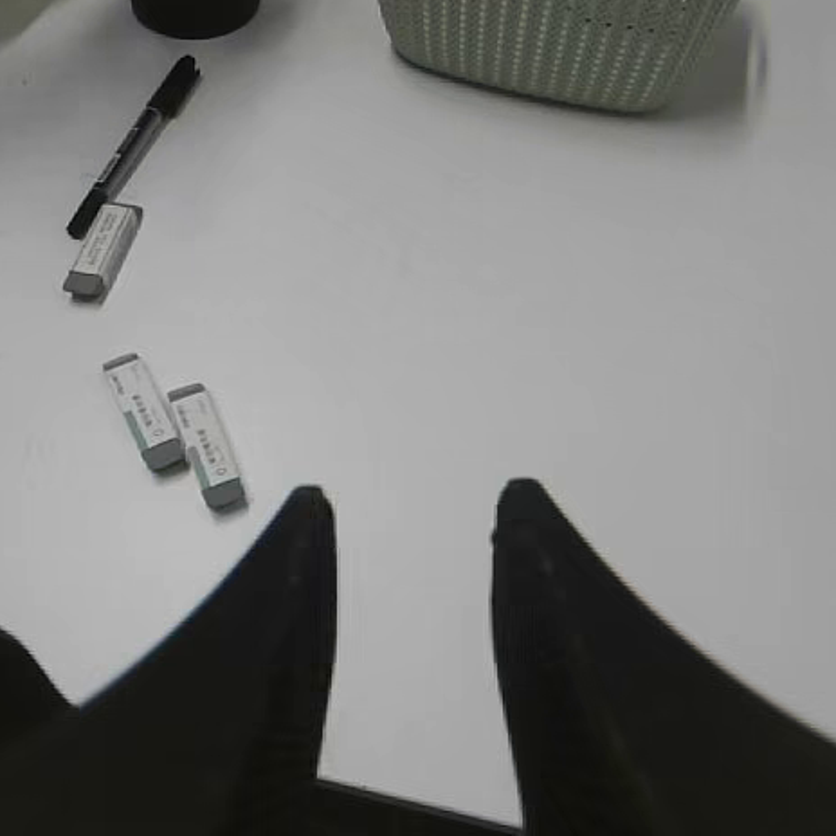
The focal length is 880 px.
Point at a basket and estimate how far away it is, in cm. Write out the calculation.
Pixel: (561, 26)
Opposite edges: (391, 43), (710, 43)
Apparent span = 710 − 391 = 319 px
Real span ≈ 17.4 cm
Distance = focal length × real span ÷ apparent span = 880 × 17.4 ÷ 319 = 48.0 cm
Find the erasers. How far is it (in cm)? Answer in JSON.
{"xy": [168, 431], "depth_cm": 36.3}
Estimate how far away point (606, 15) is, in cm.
44.5
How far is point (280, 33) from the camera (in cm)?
52.7
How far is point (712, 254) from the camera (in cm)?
44.9
